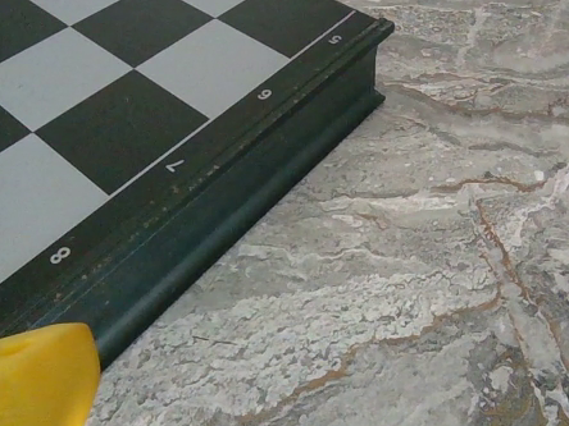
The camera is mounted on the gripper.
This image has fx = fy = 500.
Operator: what in-plane offset gets the end effector aligned with the checkerboard located at (109, 50) in the wrist cam view
Robot: Left by 3.4 in; up by 1.1 in.
Operator: How far does the hand have to reach forward to get level with the checkerboard located at (109, 50)?
Robot: 4.6 in.
